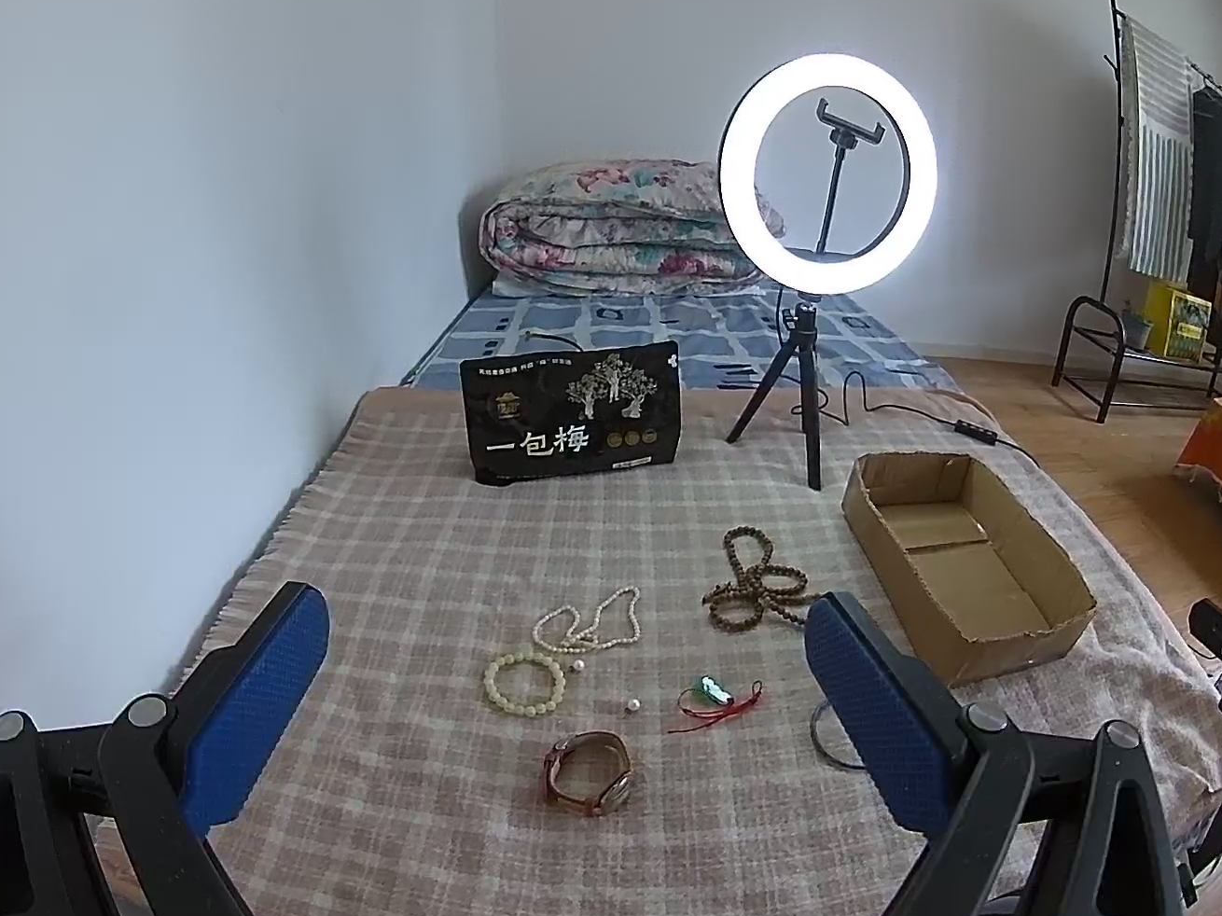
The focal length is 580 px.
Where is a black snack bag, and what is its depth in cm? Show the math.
Position in the image: (571, 425)
Opposite edges: (466, 424), (680, 402)
Size in pixels = sqrt((680 - 466)^2 + (424 - 402)^2) = 215 px
True size: about 23.8 cm
Depth = focal length * true size / size in pixels = 580 * 23.8 / 215 = 64.2 cm
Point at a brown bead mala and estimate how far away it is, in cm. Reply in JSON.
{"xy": [750, 589], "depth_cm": 45.7}
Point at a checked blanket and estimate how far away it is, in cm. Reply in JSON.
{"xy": [411, 567], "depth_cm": 51.1}
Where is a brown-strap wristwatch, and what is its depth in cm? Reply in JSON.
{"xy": [589, 771], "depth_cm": 32.9}
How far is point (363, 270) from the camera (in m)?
0.804
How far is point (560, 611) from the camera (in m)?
0.461
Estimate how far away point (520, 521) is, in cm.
57.6
